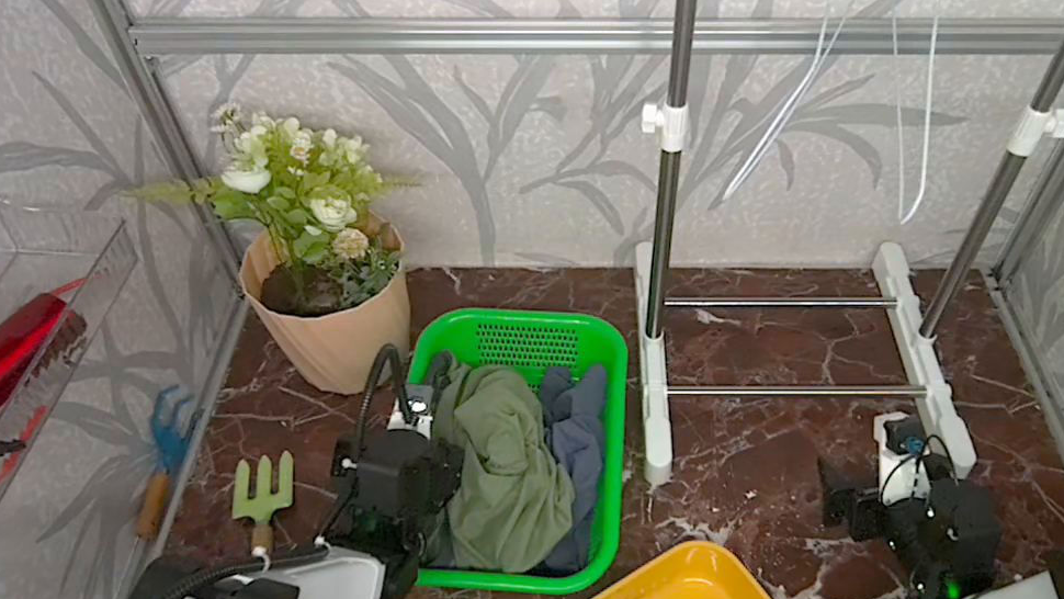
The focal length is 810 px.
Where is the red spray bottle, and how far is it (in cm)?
(14, 353), 67.8 cm
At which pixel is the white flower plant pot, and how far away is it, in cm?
(324, 261), 99.5 cm
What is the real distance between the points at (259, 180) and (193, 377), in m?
0.398
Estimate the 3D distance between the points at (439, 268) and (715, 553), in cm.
62.1
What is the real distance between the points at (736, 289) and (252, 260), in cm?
67.7
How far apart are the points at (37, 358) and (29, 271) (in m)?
0.233
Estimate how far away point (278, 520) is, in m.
0.969
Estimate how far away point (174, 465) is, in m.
1.070
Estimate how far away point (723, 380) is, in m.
1.113
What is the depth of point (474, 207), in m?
1.187
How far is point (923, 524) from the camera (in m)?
0.755
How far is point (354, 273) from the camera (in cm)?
102.6
